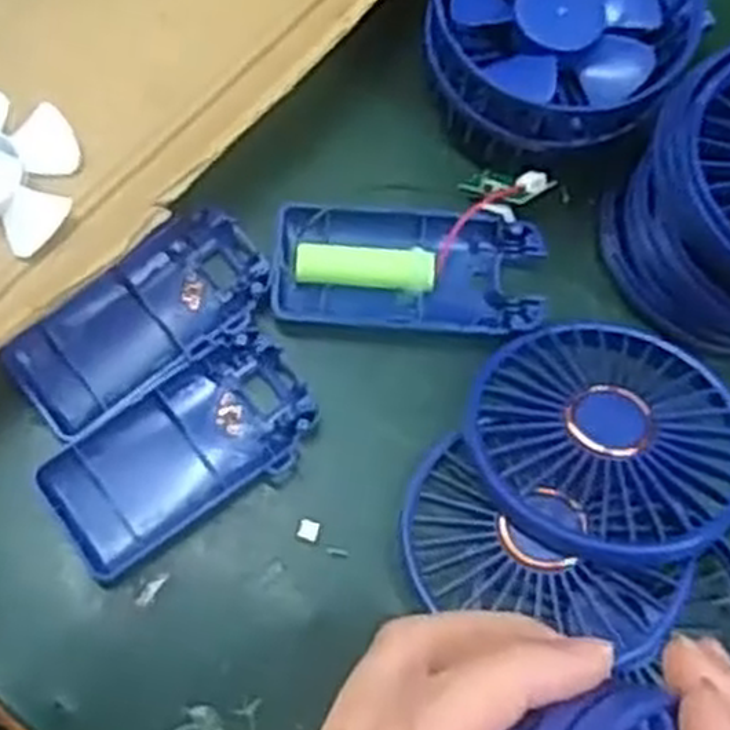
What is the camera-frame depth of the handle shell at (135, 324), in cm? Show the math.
Opposite edges: (34, 408), (248, 240)
Real size across the view ≈ 9.6 cm
Size in the image = √((248 − 34)² + (408 − 240)²) = 272 px
Focal length ≈ 1080 px
Depth = focal length × real size / size in the image = 1080 × 9.6 / 272 = 38.1 cm
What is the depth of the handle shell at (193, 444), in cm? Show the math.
Opposite edges: (67, 532), (297, 377)
Real size across the view ≈ 9.4 cm
Size in the image = √((297 − 67)² + (532 − 377)²) = 277 px
Depth = focal length × real size / size in the image = 1080 × 9.4 / 277 = 36.6 cm
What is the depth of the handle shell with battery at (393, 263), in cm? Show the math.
Opposite edges: (274, 245), (546, 254)
Real size across the view ≈ 9.7 cm
Size in the image = √((546 − 274)² + (254 − 245)²) = 272 px
Depth = focal length × real size / size in the image = 1080 × 9.7 / 272 = 38.5 cm
